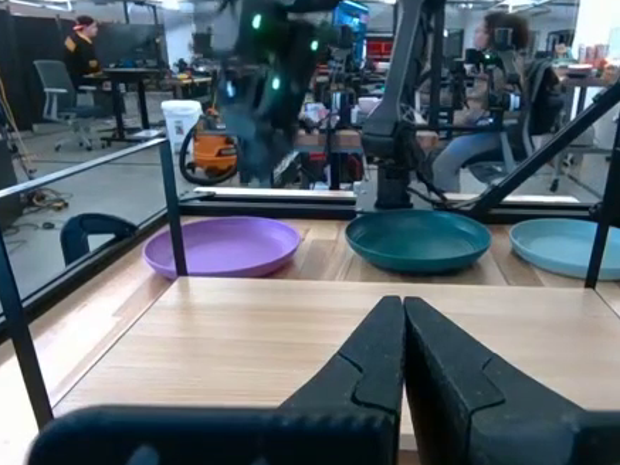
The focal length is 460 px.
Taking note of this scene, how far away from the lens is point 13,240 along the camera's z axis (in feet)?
10.340

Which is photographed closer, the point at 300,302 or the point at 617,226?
the point at 300,302

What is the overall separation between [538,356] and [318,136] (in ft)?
4.906

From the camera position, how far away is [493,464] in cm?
5.0

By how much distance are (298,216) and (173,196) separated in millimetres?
343

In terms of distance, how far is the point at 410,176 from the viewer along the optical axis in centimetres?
73.4

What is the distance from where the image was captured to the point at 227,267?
0.610 m

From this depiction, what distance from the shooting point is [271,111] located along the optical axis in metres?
0.553

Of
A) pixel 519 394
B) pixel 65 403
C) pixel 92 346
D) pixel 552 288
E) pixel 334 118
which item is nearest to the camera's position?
pixel 519 394

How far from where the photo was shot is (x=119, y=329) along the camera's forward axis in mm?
475

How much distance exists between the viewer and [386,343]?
3.02 inches

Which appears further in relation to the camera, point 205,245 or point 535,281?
point 205,245

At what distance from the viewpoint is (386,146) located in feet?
2.278

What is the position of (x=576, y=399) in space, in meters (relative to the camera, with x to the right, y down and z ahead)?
(0.208, 0.131, 0.334)

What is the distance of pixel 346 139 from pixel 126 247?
1.251 meters

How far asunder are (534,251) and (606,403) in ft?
0.914

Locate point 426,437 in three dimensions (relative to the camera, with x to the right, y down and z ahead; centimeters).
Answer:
(2.0, 3.6, 7.8)

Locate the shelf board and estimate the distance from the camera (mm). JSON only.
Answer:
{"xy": [291, 336], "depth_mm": 439}
